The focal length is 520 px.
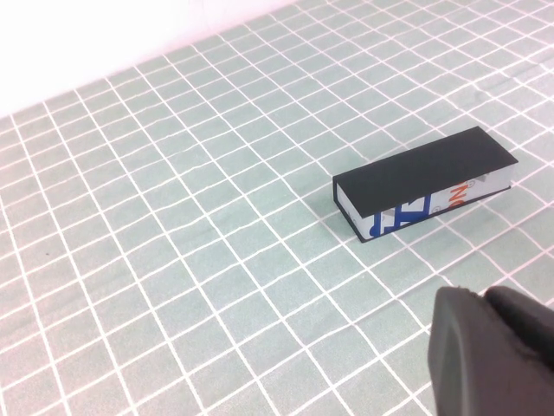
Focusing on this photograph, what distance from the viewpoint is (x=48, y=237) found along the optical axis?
54.3cm

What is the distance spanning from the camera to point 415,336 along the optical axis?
1.349 ft

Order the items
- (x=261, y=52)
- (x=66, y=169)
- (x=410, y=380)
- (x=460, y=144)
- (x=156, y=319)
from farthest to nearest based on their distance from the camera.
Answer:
(x=261, y=52), (x=66, y=169), (x=460, y=144), (x=156, y=319), (x=410, y=380)

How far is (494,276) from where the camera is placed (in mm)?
439

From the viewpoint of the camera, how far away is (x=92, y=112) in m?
0.68

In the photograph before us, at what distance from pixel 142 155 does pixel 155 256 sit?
155mm

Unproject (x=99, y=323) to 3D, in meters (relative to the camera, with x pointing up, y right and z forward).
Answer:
(-0.096, -0.153, 0.465)

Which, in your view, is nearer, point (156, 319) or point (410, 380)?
point (410, 380)

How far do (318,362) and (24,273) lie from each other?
11.95 inches

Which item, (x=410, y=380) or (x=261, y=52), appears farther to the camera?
(x=261, y=52)

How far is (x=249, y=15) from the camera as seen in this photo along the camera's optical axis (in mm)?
797

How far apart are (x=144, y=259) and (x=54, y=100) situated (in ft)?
1.08

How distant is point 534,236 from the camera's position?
18.21 inches

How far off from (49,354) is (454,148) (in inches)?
16.36

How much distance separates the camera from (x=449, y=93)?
61.6cm

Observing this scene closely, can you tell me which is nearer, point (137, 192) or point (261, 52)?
point (137, 192)

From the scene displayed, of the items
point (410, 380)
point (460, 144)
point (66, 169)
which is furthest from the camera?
point (66, 169)

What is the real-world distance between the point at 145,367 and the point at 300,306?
0.452 ft

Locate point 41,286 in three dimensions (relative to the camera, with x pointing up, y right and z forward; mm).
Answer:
(-68, -220, 502)

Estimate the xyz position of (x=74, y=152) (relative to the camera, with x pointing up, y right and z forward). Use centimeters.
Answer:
(7.6, -23.8, 63.1)

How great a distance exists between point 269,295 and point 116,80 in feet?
1.39

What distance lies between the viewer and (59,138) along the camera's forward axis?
65.1 cm

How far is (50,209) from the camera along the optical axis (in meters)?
0.57
